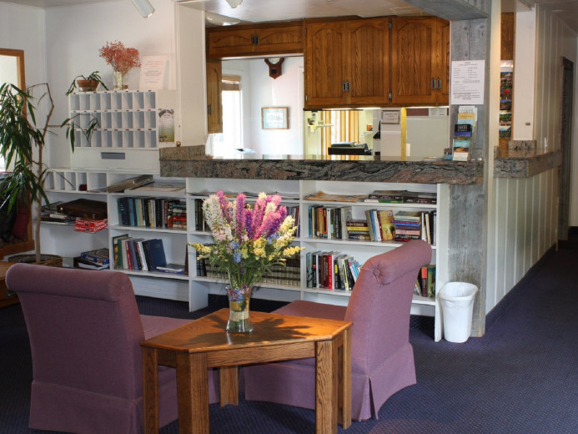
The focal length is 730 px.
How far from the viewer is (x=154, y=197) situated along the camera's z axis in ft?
19.7

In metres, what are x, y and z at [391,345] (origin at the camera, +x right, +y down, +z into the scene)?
(0.54, 0.68, 3.85)

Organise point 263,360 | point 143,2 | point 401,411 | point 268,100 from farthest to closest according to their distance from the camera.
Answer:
1. point 268,100
2. point 143,2
3. point 401,411
4. point 263,360

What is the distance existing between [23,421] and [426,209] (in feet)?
9.61

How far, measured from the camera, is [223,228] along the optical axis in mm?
3176

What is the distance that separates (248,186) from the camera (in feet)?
18.8

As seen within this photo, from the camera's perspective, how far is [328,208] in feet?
17.4

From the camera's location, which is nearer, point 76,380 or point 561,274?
point 76,380

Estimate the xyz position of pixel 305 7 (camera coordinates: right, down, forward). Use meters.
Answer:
(0.15, -1.91, 6.62)

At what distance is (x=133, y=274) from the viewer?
592cm

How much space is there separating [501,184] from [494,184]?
0.73ft

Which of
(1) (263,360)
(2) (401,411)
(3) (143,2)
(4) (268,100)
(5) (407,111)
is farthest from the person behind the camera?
(4) (268,100)

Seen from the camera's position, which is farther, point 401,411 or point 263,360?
point 401,411

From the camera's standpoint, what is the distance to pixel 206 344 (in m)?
3.10

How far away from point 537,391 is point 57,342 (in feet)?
8.43

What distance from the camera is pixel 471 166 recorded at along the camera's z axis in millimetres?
4676

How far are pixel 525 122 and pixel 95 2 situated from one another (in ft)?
13.6

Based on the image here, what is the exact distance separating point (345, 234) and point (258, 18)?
9.61 feet

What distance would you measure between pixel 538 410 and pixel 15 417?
270 cm

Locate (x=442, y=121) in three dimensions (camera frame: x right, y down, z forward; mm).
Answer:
(1560, -971, 7431)

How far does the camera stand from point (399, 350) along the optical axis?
13.0 feet

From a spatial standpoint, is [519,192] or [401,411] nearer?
[401,411]

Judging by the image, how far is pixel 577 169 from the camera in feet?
30.6
